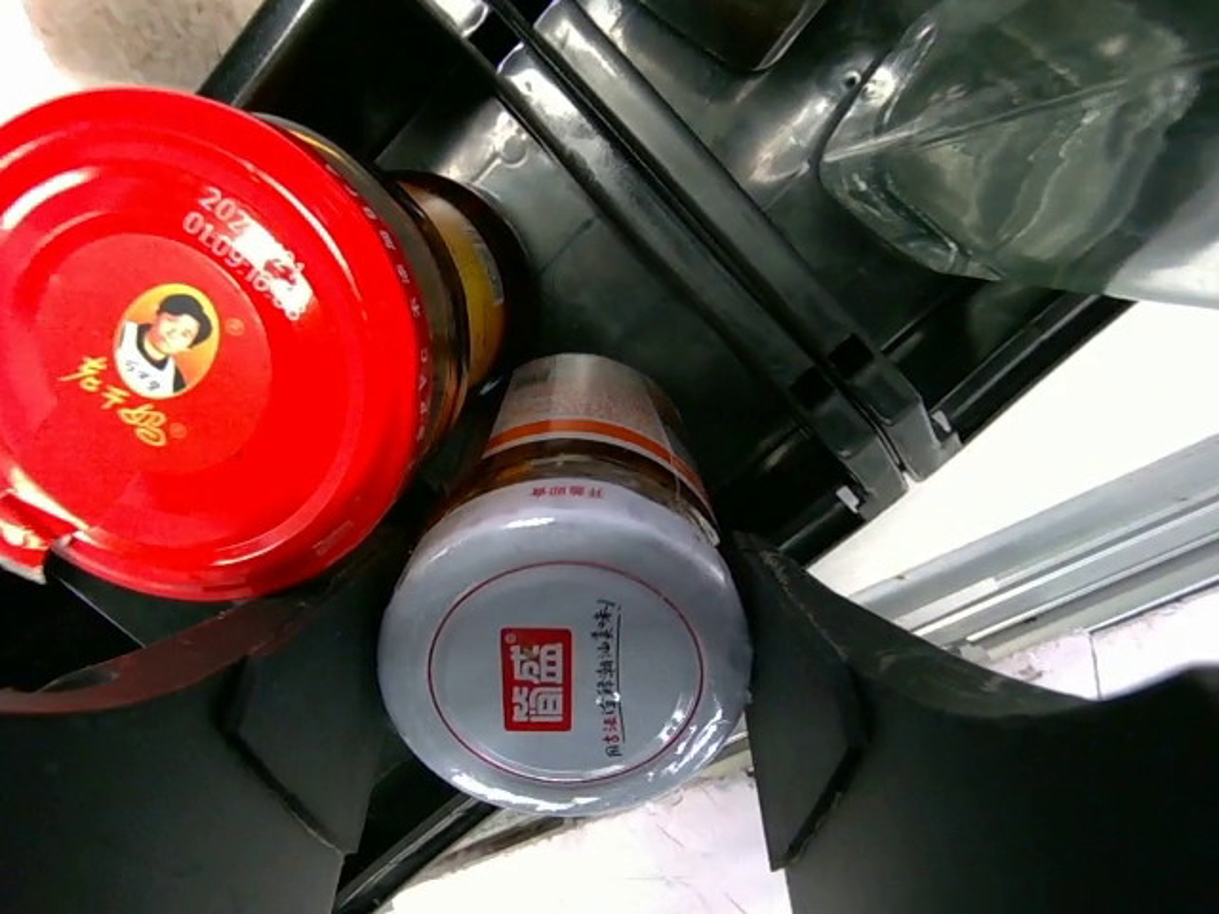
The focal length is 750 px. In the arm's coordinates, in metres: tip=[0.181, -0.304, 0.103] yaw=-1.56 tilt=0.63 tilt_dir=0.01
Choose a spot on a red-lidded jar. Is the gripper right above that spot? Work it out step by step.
Red-lidded jar: at (200, 343)
Spot straight below the gripper: (568, 548)
Error right in the image ≈ -0.042 m
Error up in the image ≈ 0.045 m
Image right, in the arm's axes = (cos(yaw), sin(yaw)) = (cos(-1.56), sin(-1.56)) = (0.011, -1.000)
Image up, in the arm's axes = (-sin(yaw), cos(yaw)) = (1.000, 0.011)
Move = error right × image right + error up × image up = -0.042 × (0.011, -1.000) + 0.045 × (1.000, 0.011) = (0.045, 0.042) m
New position = tip + move = (0.181, -0.304) + (0.045, 0.042) = (0.226, -0.262) m
Distance to move = √(0.045² + 0.042²) = 0.062 m
Lined up (within 0.02 m)? 0.062 ≥ 0.02, so no
